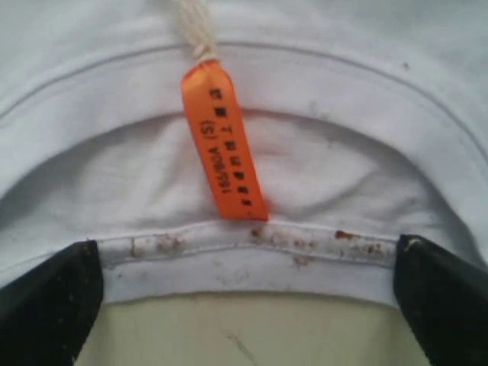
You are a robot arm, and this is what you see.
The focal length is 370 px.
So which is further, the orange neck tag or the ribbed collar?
The ribbed collar.
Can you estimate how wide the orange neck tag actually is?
About 13 mm.
